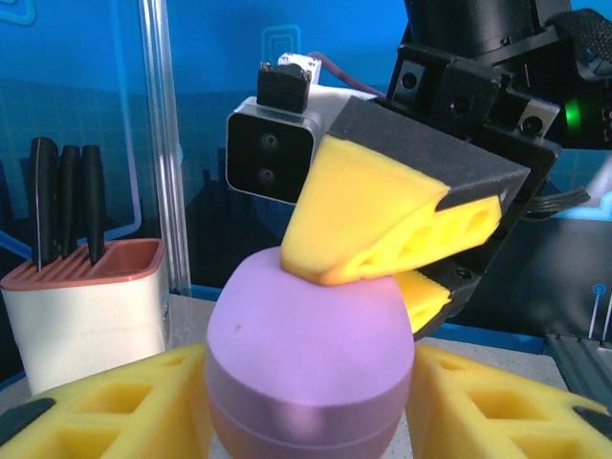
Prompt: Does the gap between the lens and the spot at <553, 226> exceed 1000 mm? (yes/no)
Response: No.

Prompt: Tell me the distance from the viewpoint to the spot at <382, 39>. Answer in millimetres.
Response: 602 mm.

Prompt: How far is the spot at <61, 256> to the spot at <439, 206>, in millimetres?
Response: 421 mm.

